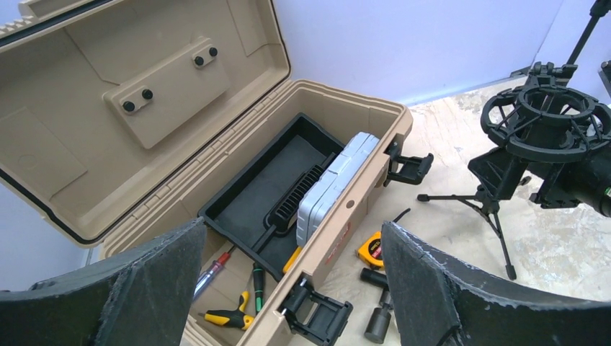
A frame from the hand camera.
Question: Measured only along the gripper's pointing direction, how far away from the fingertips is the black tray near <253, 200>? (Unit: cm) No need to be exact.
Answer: Along the tool axis, the black tray near <253, 200> sits beyond the tool tip by 25 centimetres.

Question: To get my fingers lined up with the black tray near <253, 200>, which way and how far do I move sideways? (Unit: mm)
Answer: Taken left-right from the claw, the black tray near <253, 200> is located 91 millimetres left.

